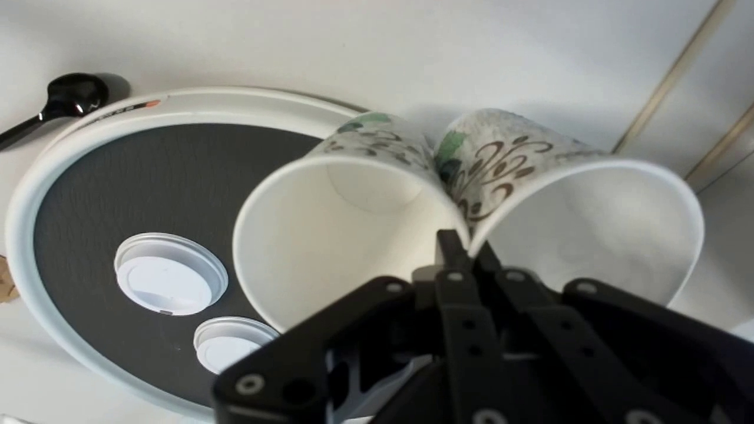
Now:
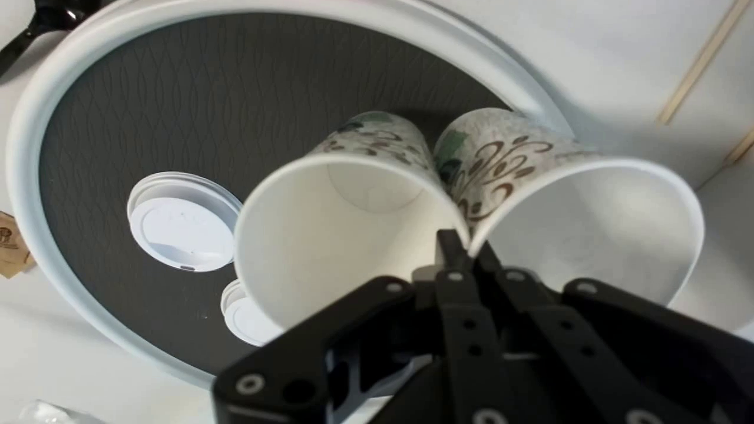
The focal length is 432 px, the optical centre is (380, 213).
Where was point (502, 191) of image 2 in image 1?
moved
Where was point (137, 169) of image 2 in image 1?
[126, 229]
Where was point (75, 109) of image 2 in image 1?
[75, 181]
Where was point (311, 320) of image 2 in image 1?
on the gripper
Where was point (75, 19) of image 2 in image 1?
[82, 111]
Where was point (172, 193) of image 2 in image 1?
[156, 252]
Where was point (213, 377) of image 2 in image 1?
[182, 401]
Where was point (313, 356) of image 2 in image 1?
on the gripper
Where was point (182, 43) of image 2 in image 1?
[176, 139]
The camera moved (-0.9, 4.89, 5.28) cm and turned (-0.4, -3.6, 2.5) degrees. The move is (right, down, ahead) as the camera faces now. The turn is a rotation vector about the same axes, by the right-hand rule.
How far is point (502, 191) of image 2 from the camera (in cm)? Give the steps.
In image 1: it moved, so can't triangulate
Depth by eye ~ 15.3 cm
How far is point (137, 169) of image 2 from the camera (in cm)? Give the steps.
In image 1: (126, 229)
Lens distortion: small
Corrected for the turn = (126, 229) rotated by (0.4, 3.6, -2.5) degrees = (162, 236)
Shift in y = 236 - 169 = 67 px
Pixels from centre = 236 - 213 = 23 px
Depth = (focal length * move down - pixels from centre * move ahead) / shift = (432 * 4.89 - 23 * 5.28) / 67 = (2112.48 - 121.44) / 67 = 1991.04 / 67 = 29.7 cm
